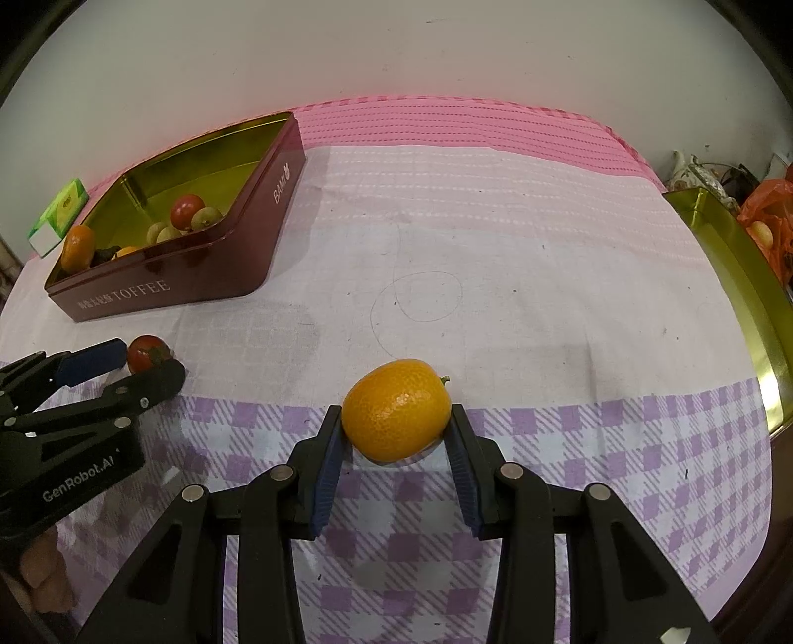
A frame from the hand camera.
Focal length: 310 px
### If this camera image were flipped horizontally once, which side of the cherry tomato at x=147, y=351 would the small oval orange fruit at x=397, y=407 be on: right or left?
left

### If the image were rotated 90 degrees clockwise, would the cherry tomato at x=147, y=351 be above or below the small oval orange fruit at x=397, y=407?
above

